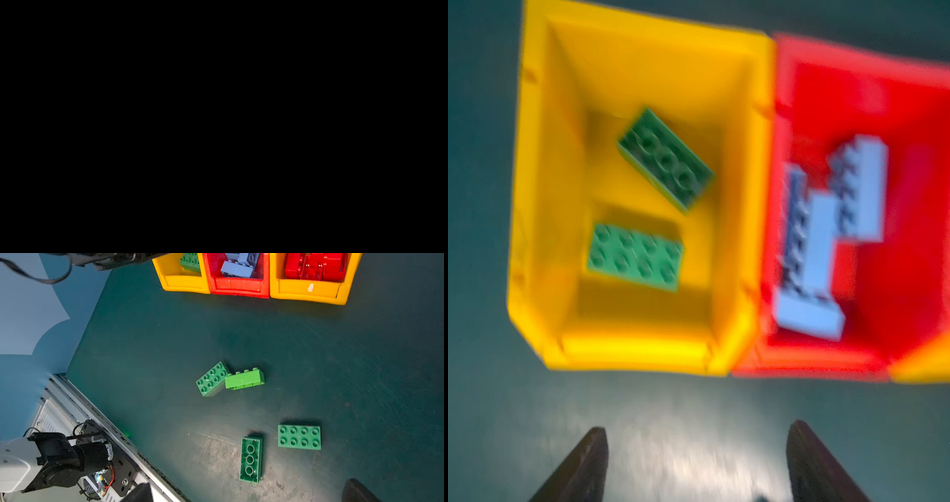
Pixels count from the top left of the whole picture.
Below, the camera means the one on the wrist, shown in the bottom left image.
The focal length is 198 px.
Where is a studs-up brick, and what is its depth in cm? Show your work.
Location: (299, 437)
Opposite edges: (278, 435), (321, 438)
Size in pixels = √((321 - 278)² + (438 - 435)²) = 43 px
True size ≈ 6.3 cm
Depth = focal length × true size / size in pixels = 198 × 6.3 / 43 = 29.0 cm
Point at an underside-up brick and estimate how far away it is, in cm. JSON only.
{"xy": [250, 459], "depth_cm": 32.9}
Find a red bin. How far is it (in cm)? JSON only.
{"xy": [237, 284], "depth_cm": 34.9}
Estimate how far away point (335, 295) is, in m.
0.30
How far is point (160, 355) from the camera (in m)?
0.44
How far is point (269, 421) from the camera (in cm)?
34.1
